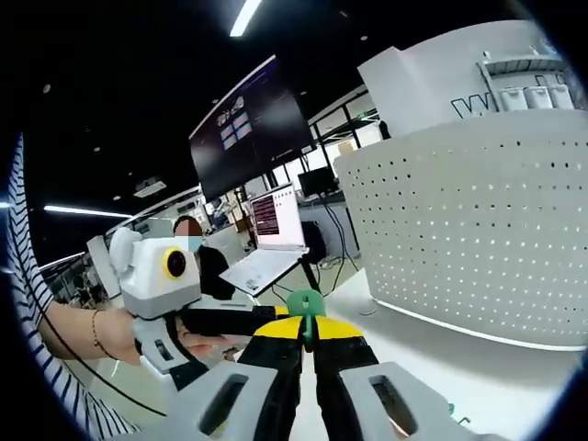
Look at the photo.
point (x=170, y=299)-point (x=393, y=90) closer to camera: point (x=170, y=299)
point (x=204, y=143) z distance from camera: 27.8 inches
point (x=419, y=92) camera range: 68.2 inches
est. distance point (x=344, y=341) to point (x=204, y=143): 34.7 inches
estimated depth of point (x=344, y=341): 2.9 inches
